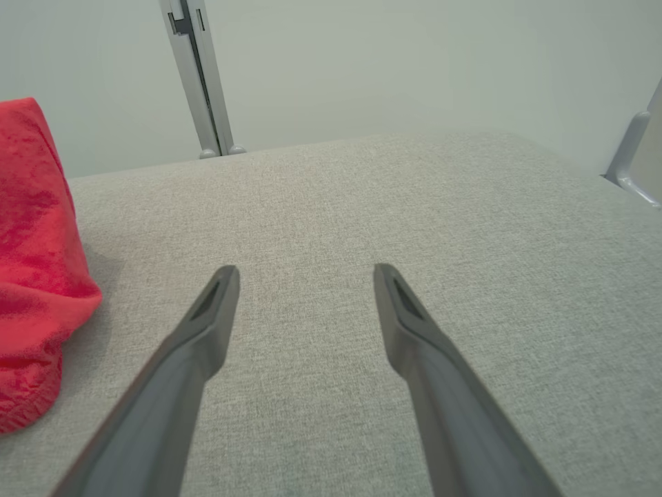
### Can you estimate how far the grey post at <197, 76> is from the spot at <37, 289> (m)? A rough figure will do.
0.62 meters

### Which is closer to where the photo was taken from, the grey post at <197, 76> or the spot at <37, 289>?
the spot at <37, 289>

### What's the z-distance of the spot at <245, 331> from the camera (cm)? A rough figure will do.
20 centimeters

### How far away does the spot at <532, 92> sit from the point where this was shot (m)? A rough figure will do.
0.81 meters

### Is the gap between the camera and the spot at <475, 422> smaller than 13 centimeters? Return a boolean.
true

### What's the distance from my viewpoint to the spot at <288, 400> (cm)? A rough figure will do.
17 centimeters

